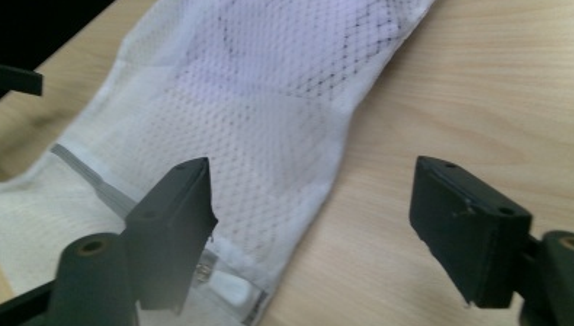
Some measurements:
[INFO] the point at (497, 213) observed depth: 67 millimeters
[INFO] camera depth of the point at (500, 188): 143 millimeters
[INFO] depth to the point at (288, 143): 186 millimeters
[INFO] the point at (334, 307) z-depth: 141 millimeters
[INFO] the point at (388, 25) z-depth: 178 millimeters
